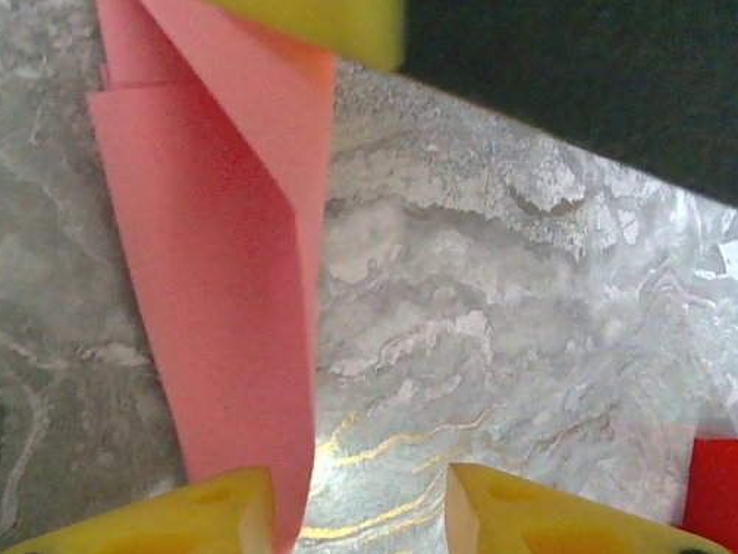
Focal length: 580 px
From the lens, the spot at (x=179, y=409) is about 9.8 cm away.
The spot at (x=289, y=469) is at a depth of 11.0 cm.
The depth of the spot at (x=314, y=397) is 12.0 cm.
Comparing how far the spot at (x=407, y=516) and the spot at (x=616, y=452) are from the camera, the nearer is the spot at (x=407, y=516).
In this image, the depth of the spot at (x=16, y=5) is roughly 8.1 cm.
